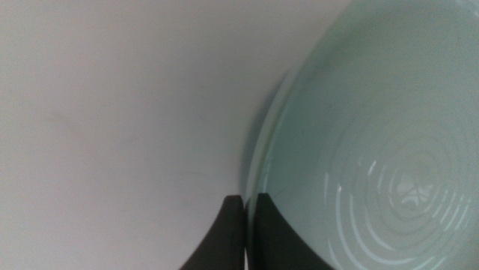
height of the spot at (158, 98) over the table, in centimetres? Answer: about 0.0cm
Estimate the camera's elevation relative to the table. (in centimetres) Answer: about 21.9cm
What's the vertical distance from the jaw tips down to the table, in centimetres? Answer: about 10.9cm
